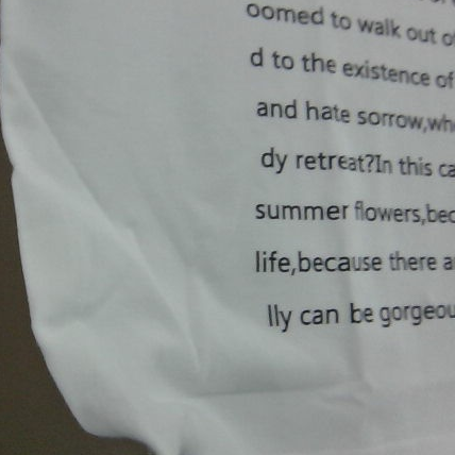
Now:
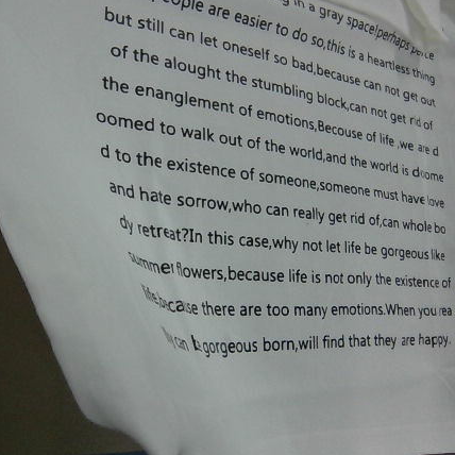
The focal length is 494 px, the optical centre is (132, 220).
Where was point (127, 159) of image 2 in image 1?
[288, 66]
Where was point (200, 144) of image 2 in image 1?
[379, 42]
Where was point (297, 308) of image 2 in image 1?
out of view
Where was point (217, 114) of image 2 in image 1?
[398, 3]
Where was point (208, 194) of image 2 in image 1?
[395, 108]
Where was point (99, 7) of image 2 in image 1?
out of view
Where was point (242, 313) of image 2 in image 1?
[449, 266]
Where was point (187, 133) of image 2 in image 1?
[362, 29]
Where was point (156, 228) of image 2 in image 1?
[332, 155]
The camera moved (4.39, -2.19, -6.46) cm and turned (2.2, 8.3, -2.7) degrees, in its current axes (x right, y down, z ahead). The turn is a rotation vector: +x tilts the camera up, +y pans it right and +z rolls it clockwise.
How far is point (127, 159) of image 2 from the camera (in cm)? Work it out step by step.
In image 1: (288, 66)
Lens distortion: small
Corrected for the turn = (288, 66) rotated by (-2.2, -8.3, 2.7) degrees = (217, 97)
Disparity in x = 217 - 127 = 90 px
Pixels from centre = 217 - 132 = 85 px
Depth = (focal length * move right - pixels from centre * move ahead) / disparity = (494 * 4.39 - 85 * (-6.46)) / 90 = (2168.66 - (-549.1)) / 90 = 2717.76 / 90 = 30.2 cm
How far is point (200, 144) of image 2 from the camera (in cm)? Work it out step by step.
In image 1: (379, 42)
Lens distortion: small
Corrected for the turn = (379, 42) rotated by (-2.2, -8.3, 2.7) degrees = (300, 82)
Disparity in x = 300 - 200 = 100 px
Pixels from centre = 300 - 132 = 168 px
Depth = (focal length * move right - pixels from centre * move ahead) / disparity = (494 * 4.39 - 168 * (-6.46)) / 100 = (2168.66 - (-1085.28)) / 100 = 3253.94 / 100 = 32.5 cm
